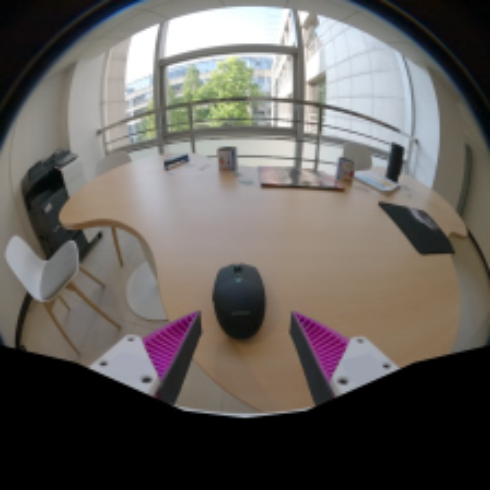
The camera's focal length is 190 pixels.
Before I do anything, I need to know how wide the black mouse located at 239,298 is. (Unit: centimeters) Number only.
5.6
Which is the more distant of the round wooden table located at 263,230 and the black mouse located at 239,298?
round wooden table
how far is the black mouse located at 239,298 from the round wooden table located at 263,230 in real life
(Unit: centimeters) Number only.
18.8
